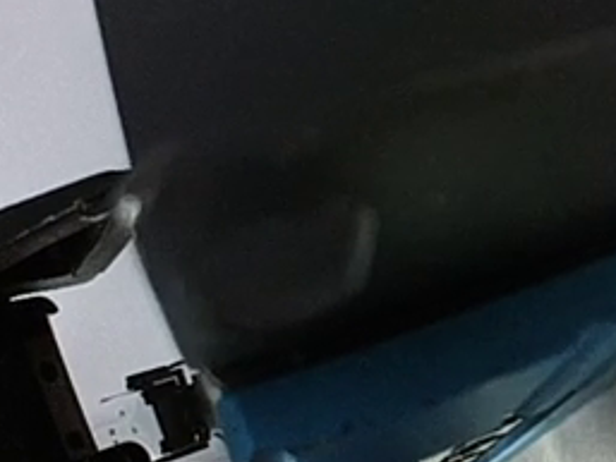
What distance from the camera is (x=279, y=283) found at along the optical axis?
0.036 metres

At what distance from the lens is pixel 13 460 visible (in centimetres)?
19.7

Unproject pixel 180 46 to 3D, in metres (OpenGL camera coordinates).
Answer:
(-0.008, 0.011, -0.050)

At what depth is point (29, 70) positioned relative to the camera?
815 mm

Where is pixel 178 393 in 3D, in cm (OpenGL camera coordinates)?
(-12.4, -15.4, -76.8)

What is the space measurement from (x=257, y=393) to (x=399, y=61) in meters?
0.022

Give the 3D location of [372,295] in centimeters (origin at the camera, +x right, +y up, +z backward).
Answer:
(0.3, -0.3, -4.0)

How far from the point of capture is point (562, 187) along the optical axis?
38 millimetres

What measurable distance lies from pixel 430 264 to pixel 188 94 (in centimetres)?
1.8

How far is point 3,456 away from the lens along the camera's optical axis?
0.196 meters

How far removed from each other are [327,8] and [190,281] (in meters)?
0.025

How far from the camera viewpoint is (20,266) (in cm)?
19.5

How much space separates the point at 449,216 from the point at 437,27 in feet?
0.062

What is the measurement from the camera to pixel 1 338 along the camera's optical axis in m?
0.211

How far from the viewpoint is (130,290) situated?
0.936 m

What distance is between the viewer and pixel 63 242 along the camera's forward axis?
196mm
